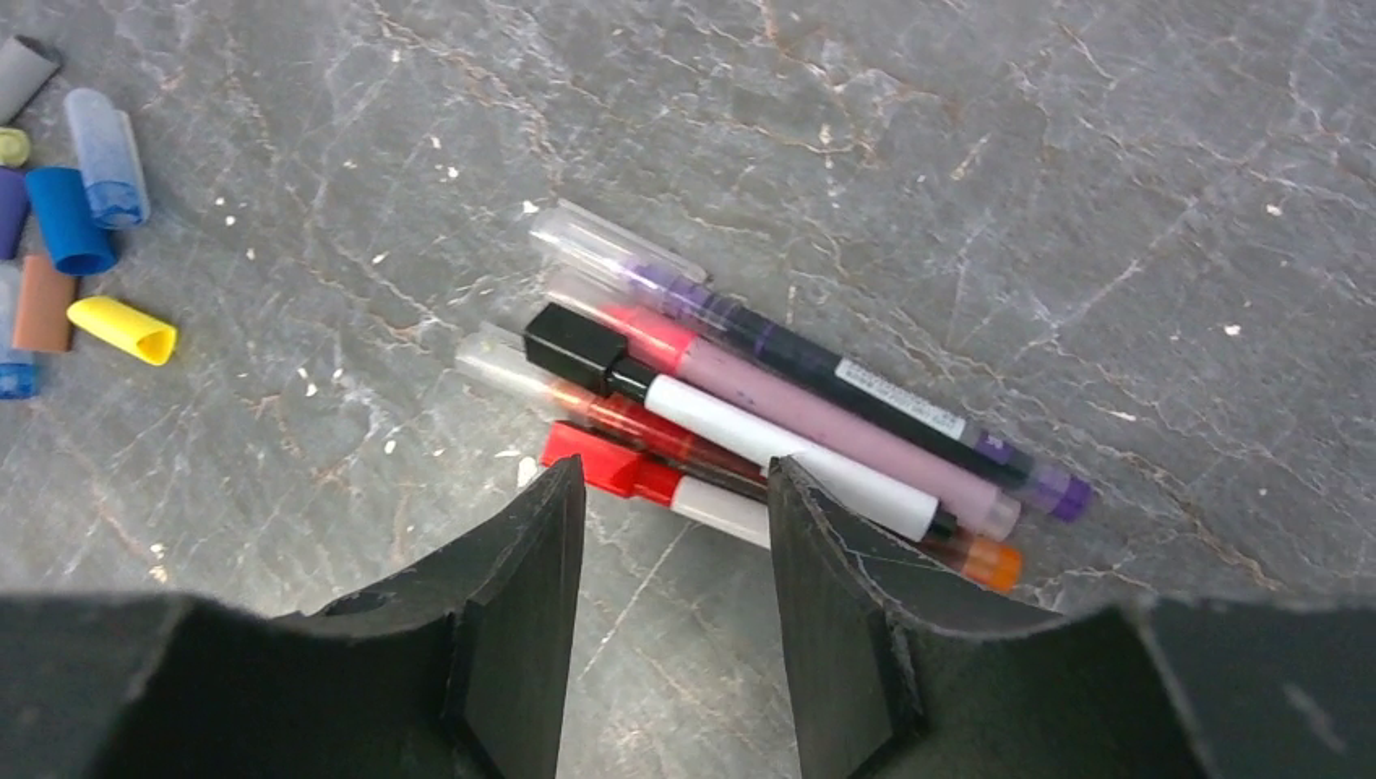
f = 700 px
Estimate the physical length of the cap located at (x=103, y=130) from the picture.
4.4 cm
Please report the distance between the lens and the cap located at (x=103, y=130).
21.3 cm
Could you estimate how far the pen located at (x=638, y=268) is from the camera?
17.0 cm
